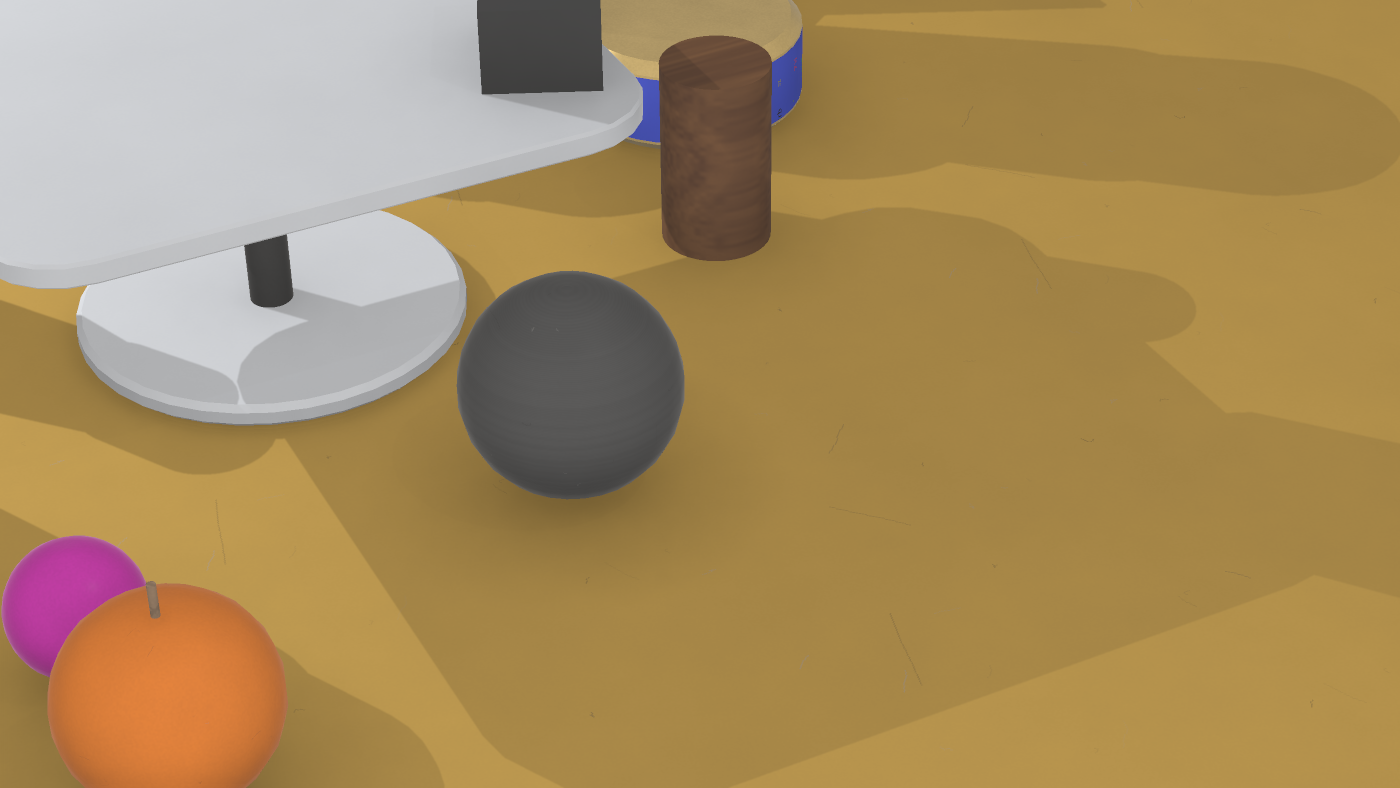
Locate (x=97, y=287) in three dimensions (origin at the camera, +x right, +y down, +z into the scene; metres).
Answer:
(-0.197, -0.035, 0.936)

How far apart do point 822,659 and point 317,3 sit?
0.912 ft

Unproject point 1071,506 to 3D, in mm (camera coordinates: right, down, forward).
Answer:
(110, 33, 848)

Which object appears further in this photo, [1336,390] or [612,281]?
[1336,390]

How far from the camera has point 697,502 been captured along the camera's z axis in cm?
85.2

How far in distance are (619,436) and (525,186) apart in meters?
0.206

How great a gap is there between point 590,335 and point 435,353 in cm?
10.8

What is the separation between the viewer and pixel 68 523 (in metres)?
0.846

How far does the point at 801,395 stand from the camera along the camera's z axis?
0.896 m

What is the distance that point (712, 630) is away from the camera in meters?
0.803

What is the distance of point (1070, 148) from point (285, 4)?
0.941ft

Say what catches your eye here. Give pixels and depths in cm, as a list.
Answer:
- block (540,46): 85.4 cm
- cylinder (715,147): 93.5 cm

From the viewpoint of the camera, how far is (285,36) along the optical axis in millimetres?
894

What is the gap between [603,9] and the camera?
1.034 m

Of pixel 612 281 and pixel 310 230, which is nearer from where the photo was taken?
pixel 612 281

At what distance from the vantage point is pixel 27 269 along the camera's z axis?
787 mm

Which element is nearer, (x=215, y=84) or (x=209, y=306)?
(x=215, y=84)

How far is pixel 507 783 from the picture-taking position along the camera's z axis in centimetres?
75.3
